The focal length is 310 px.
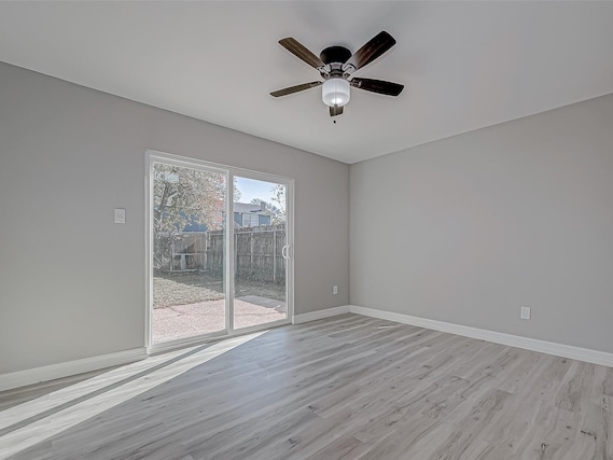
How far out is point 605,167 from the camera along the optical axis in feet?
9.80

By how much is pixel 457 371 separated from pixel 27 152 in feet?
13.5

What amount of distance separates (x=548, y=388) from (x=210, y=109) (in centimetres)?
395

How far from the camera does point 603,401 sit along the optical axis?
226cm

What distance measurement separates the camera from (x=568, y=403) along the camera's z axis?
223 cm

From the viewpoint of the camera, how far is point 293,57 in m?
2.39

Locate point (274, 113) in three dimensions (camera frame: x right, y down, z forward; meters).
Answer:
(-0.35, -1.26, 3.40)

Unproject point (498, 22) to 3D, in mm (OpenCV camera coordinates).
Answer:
(1246, -1352, 2038)

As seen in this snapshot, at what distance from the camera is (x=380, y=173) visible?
491 cm

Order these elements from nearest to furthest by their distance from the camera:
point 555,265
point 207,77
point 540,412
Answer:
point 540,412, point 207,77, point 555,265

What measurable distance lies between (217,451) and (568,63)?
3679 mm

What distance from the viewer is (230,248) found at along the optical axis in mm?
3825

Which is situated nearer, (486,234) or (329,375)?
(329,375)

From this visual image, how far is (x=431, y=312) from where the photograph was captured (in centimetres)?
423

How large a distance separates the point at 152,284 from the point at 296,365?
1685 mm

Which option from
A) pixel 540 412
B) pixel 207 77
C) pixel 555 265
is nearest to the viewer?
pixel 540 412

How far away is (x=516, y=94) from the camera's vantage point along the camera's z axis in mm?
2968

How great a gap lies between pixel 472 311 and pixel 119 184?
165 inches

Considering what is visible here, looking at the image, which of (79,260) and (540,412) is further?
(79,260)

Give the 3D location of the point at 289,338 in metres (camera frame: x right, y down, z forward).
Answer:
(-0.21, 1.30, 3.76)

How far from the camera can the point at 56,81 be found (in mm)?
2731

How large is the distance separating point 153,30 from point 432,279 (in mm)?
3997
